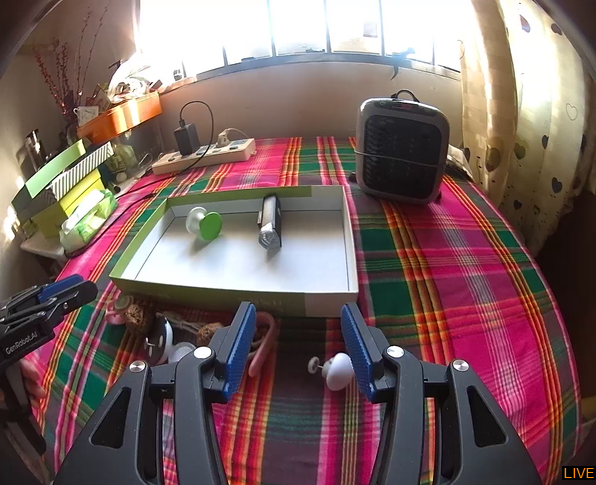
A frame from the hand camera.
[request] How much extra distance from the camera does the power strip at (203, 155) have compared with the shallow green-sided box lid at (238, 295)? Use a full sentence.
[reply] Compared with the shallow green-sided box lid at (238, 295), the power strip at (203, 155) is farther from the lens by 26.0 centimeters.
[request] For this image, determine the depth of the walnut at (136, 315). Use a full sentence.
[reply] The walnut at (136, 315) lies at roughly 16.0 centimeters from the camera.
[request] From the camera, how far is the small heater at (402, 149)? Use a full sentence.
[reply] The small heater at (402, 149) appears at a camera distance of 22.9 centimeters.
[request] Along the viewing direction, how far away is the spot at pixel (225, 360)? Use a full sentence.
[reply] The distance between the camera and the spot at pixel (225, 360) comes out to 7.3 centimeters.
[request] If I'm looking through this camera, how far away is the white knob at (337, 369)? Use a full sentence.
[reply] The camera is separated from the white knob at (337, 369) by 12.7 centimeters.
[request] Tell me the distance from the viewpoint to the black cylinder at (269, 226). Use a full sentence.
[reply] The camera sees the black cylinder at (269, 226) at a depth of 22.2 centimeters.
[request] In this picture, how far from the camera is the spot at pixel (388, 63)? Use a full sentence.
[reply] The estimated depth of the spot at pixel (388, 63) from the camera is 39.2 centimeters.
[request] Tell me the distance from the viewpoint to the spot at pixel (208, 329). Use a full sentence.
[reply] Relative to the camera, the spot at pixel (208, 329) sits at a depth of 14.8 centimeters.
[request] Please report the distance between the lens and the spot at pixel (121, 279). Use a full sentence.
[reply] From where the picture was taken, the spot at pixel (121, 279) is about 17.6 centimeters away.
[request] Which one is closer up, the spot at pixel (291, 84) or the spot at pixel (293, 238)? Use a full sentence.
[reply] Of the two, the spot at pixel (291, 84) and the spot at pixel (293, 238), the one nearest the camera is the spot at pixel (293, 238).
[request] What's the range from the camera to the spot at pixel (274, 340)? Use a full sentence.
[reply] The distance between the camera and the spot at pixel (274, 340) comes out to 16.8 centimeters.
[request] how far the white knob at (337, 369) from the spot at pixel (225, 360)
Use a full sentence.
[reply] The direct distance between the white knob at (337, 369) and the spot at pixel (225, 360) works out to 8.1 centimeters.
